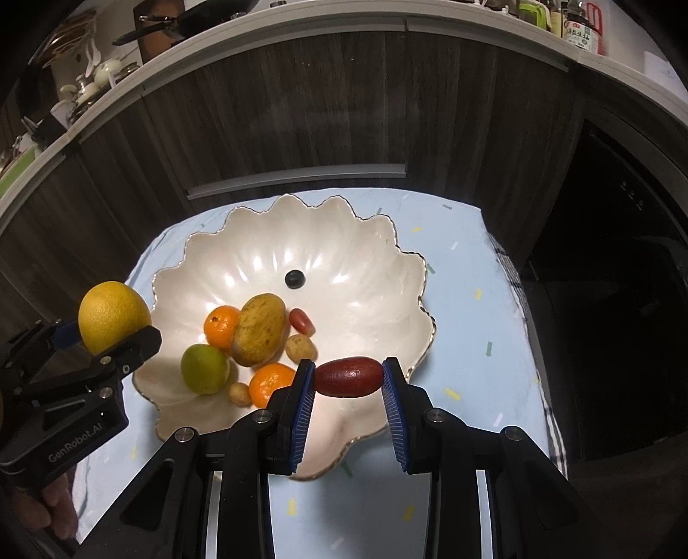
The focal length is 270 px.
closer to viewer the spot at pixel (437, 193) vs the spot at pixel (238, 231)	the spot at pixel (238, 231)
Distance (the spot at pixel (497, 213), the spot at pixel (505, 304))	18.9 inches
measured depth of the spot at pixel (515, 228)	24.8 inches
